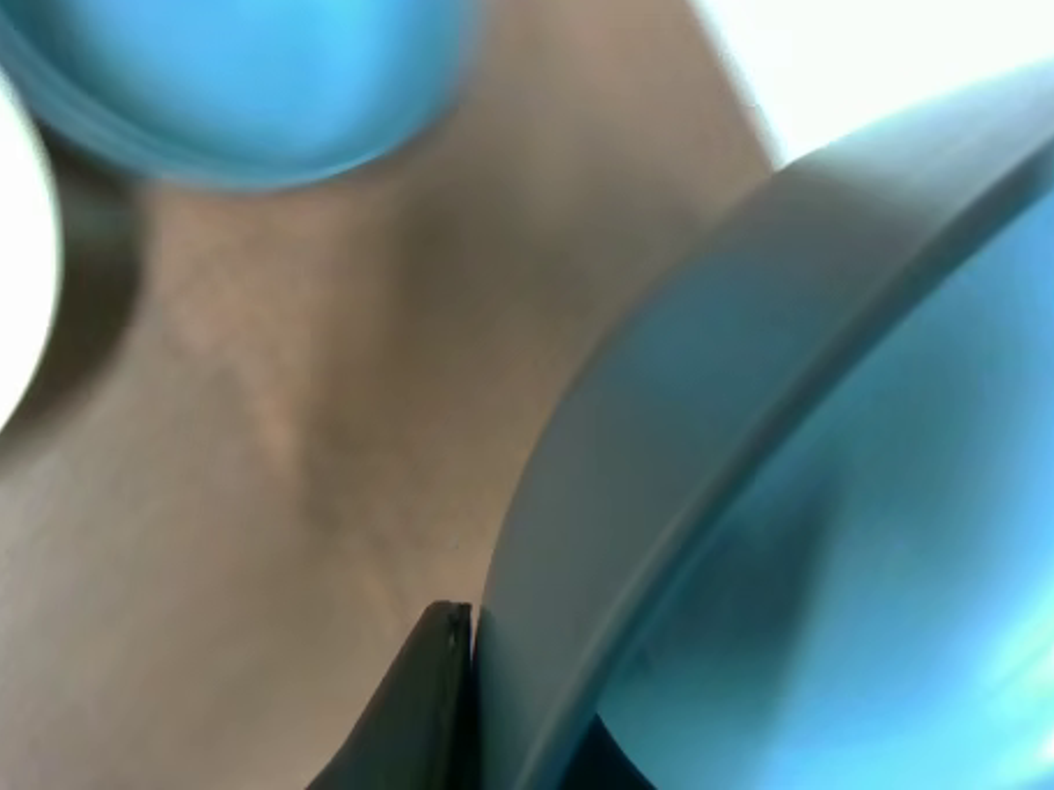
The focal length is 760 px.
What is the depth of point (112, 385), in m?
0.27
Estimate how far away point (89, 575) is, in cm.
25.7
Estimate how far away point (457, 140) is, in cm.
34.3
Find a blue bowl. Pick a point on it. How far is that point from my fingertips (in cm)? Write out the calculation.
Where the fingertips would meet: pixel (457, 641), depth: about 9.5 cm
Blue bowl: pixel (230, 70), depth: about 29.3 cm
Forward = object depth - fingertip depth = 29.3 - 9.5 = 19.8 cm
Right of the fingertips: about -9.1 cm
Down from the fingertips: about -15.3 cm
Distance = sqrt(forward^2 + right^2 + down^2) = sqrt(19.8^2 + (-9.1)^2 + (-15.3)^2) = 26.6 cm
